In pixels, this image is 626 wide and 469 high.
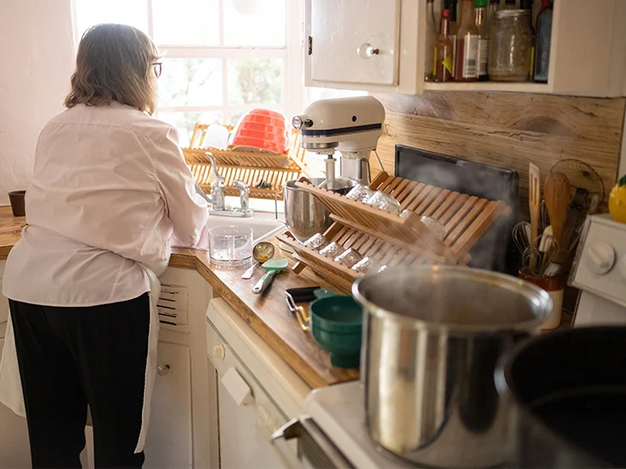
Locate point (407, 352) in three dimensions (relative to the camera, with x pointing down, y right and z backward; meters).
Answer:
(0.17, 0.14, -0.96)

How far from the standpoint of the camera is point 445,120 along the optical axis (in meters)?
1.97

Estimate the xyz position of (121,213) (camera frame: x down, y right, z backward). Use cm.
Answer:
(-6, -54, -188)

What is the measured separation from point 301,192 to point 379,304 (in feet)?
2.75

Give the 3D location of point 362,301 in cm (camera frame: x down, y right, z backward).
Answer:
(10, 7, -101)

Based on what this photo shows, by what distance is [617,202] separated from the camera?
1.28 meters

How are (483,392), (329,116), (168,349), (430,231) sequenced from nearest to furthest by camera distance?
1. (483,392)
2. (430,231)
3. (329,116)
4. (168,349)

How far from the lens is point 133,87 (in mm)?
1974

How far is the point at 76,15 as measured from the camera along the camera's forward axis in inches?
109

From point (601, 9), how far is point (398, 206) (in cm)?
60

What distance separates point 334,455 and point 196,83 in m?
2.30

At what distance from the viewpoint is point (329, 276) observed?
1717 millimetres

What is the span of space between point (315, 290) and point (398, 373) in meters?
0.71

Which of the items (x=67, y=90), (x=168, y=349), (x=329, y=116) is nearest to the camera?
(x=329, y=116)

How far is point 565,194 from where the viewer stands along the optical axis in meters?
1.42

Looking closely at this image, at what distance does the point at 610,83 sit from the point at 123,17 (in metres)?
2.15

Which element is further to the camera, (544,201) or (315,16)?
(315,16)

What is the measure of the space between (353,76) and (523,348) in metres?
1.13

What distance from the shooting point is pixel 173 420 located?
88.9 inches

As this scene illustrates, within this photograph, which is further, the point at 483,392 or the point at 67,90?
the point at 67,90

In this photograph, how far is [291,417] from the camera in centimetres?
137

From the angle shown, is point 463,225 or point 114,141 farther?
point 114,141

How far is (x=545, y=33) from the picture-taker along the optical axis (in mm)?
1340
